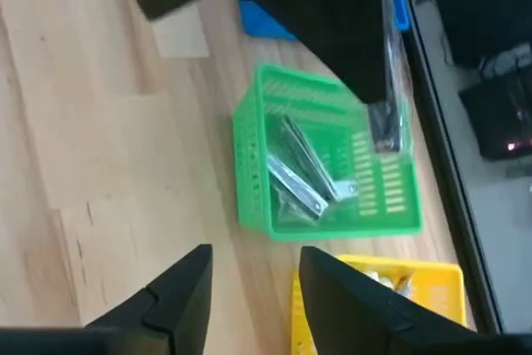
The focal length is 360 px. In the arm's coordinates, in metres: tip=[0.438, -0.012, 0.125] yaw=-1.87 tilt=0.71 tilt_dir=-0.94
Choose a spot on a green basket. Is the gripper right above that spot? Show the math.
Green basket: at (327, 152)
Going straight down, the gripper lands at: (148, 261)
Offset right in the picture ≈ 0.155 m
Offset up in the picture ≈ 0.097 m
Picture right, in the arm's axes = (cos(yaw), sin(yaw)) = (cos(-1.87), sin(-1.87)) = (-0.295, -0.956)
Picture up, in the arm's axes = (-sin(yaw), cos(yaw)) = (0.956, -0.295)
Move = offset right × picture right + offset up × picture up = 0.155 × (-0.295, -0.956) + 0.097 × (0.956, -0.295) = (0.047, -0.177) m
Target = tip + move = (0.438, -0.012) + (0.047, -0.177) = (0.485, -0.189) m
Distance to move = √(0.047² + (-0.177)²) = 0.183 m
Lined up (within 0.02 m)? 0.183 ≥ 0.02, so no
